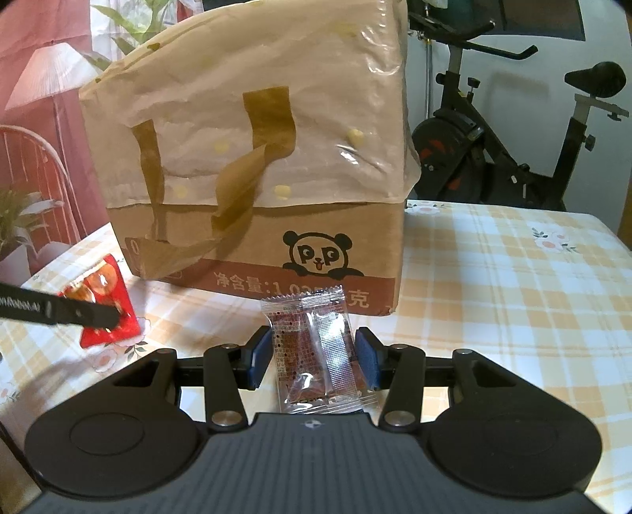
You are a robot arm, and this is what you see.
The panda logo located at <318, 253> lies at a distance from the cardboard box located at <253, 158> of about 0.075 m.
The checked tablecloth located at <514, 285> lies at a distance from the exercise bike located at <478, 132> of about 1.013 m.
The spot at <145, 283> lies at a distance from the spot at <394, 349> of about 0.282 m.
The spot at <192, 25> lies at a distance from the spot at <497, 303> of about 0.292 m.
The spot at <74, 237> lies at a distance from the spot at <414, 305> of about 0.638 m.
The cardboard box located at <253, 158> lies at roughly 0.147 m from the camera.
